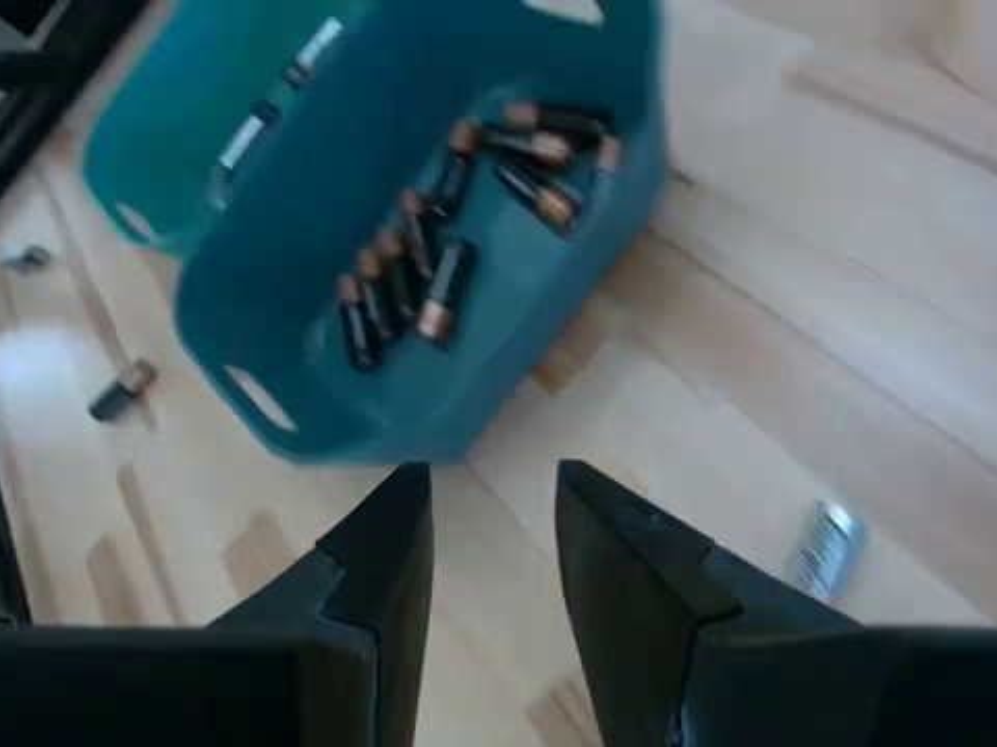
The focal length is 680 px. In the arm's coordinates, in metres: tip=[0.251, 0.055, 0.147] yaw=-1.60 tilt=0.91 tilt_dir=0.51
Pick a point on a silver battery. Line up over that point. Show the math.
Silver battery: at (823, 548)
Where the gripper would land: (701, 579)
Gap right in the image ≈ 0.038 m
Gap up in the image ≈ 0.005 m
Image right, in the arm's axes = (cos(yaw), sin(yaw)) = (cos(-1.60), sin(-1.60)) = (-0.029, -1.000)
Image up, in the arm's axes = (-sin(yaw), cos(yaw)) = (1.000, -0.029)
Move = gap right × image right + gap up × image up = 0.038 × (-0.029, -1.000) + 0.005 × (1.000, -0.029) = (0.004, -0.038) m
Target = tip + move = (0.251, 0.055) + (0.004, -0.038) = (0.255, 0.017) m
Length of the move = √(0.004² + (-0.038)²) = 0.038 m
Lined up before the move (within 0.02 m)? 0.038 ≥ 0.02, so no
